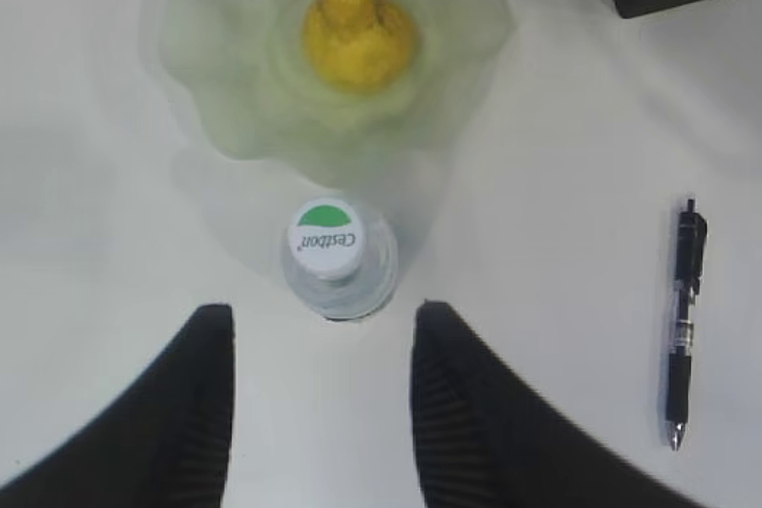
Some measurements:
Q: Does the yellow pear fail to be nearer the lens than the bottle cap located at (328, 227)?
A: yes
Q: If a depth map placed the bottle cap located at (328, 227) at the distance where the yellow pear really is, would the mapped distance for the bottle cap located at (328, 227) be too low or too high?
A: too high
